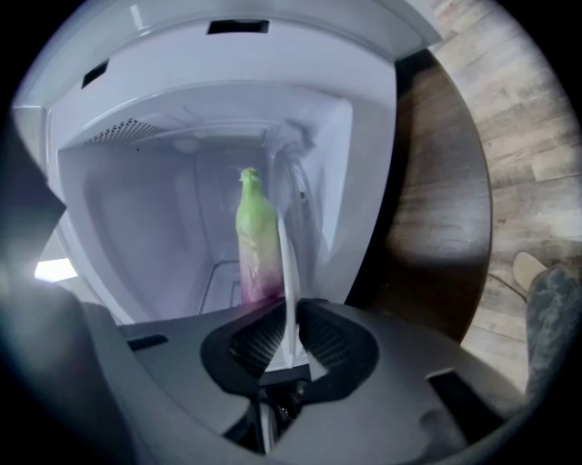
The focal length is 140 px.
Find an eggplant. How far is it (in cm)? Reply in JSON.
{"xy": [257, 240], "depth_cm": 10.0}
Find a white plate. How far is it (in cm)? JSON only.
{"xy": [286, 272], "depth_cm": 9.8}
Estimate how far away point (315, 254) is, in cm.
10.0
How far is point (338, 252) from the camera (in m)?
0.081
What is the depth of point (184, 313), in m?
0.167
